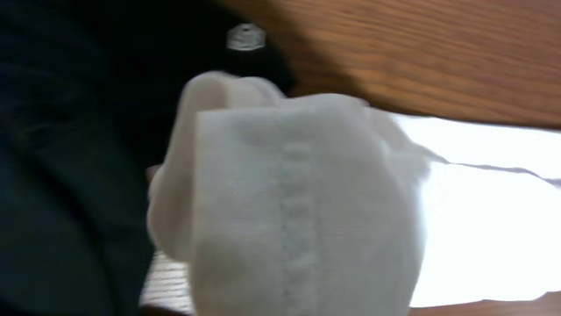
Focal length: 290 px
Side to side, the width of the small white logo is about 16 mm.
Lengthwise, the small white logo comes in at around 22 mm.
Between the small white logo and the black garment, the lens is nearest to the black garment.
